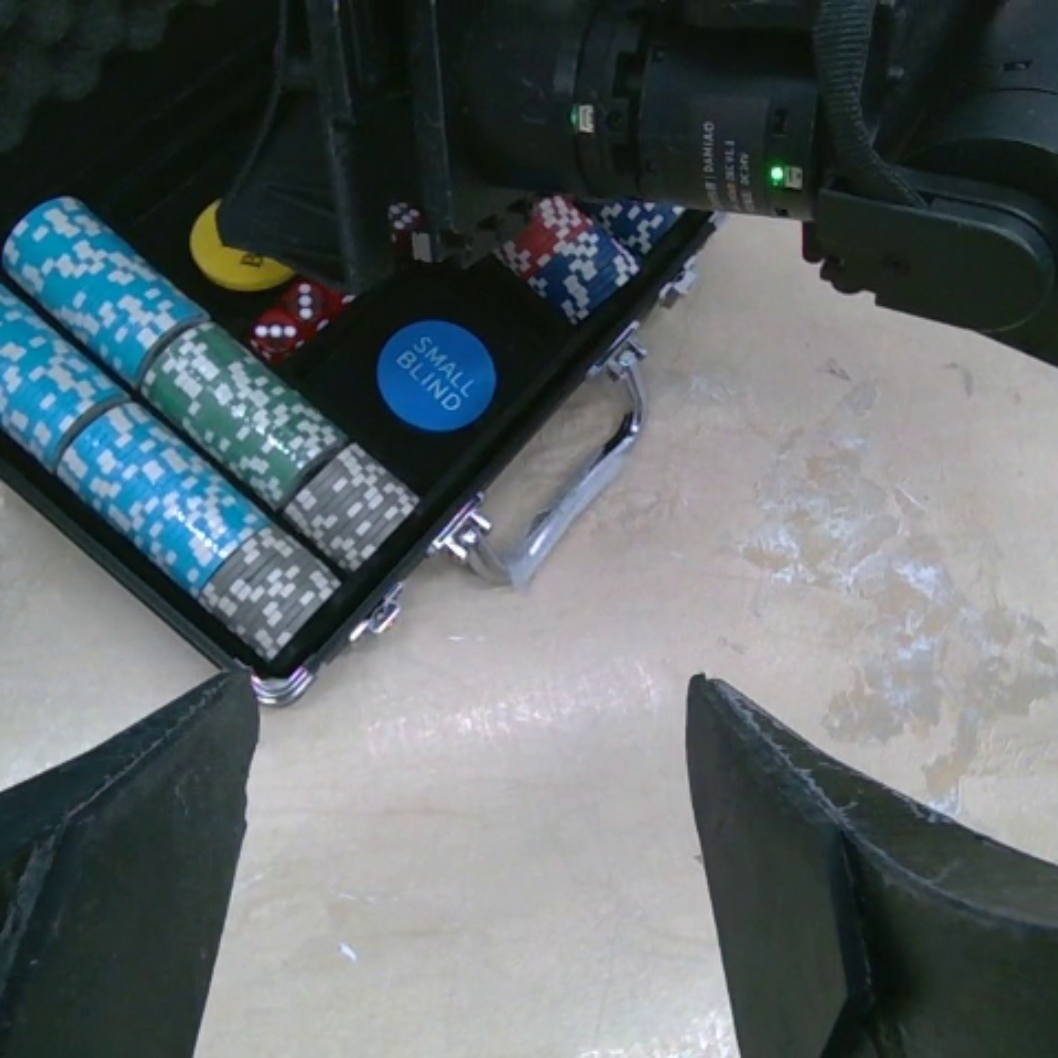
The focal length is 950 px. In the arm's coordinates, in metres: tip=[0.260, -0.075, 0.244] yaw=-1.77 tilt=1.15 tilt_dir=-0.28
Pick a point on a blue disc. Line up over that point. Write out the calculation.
Blue disc: pixel (433, 362)
Going straight down, the gripper lands at: (381, 772)
Gap right in the picture ≈ 0.013 m
Gap up in the picture ≈ 0.168 m
Picture right, in the arm's axes = (cos(yaw), sin(yaw)) = (cos(-1.77), sin(-1.77)) = (-0.198, -0.980)
Picture up, in the arm's axes = (-sin(yaw), cos(yaw)) = (0.980, -0.198)
Move = gap right × picture right + gap up × picture up = 0.013 × (-0.198, -0.980) + 0.168 × (0.980, -0.198) = (0.162, -0.046) m
Target = tip + move = (0.260, -0.075) + (0.162, -0.046) = (0.422, -0.121) m
Length of the move = √(0.162² + (-0.046)²) = 0.168 m
Lined up before the move (within 0.02 m)? 0.168 ≥ 0.02, so no
